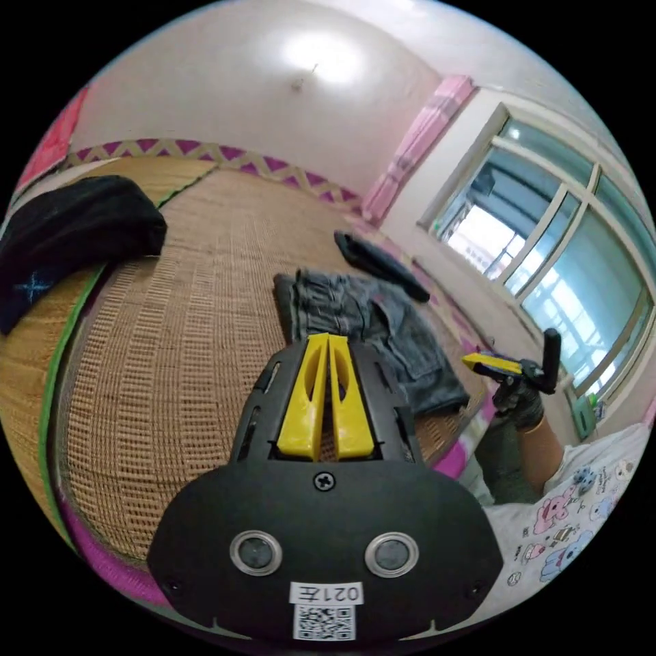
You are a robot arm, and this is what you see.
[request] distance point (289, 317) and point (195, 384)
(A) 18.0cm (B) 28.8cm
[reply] (A) 18.0cm
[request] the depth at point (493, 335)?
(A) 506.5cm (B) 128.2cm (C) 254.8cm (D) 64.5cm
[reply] (B) 128.2cm
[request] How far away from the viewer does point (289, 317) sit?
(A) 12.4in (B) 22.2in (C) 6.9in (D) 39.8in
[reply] (A) 12.4in
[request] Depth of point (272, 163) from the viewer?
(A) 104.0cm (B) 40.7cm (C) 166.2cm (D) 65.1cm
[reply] (C) 166.2cm
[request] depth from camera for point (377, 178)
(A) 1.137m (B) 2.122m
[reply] (B) 2.122m
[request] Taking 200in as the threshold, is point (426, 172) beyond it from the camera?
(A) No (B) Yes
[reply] (A) No
